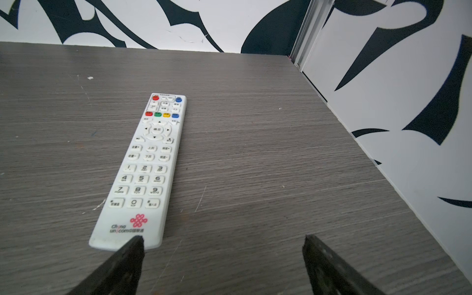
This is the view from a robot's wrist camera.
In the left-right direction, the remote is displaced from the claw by 3 in left.
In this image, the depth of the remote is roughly 5 in.
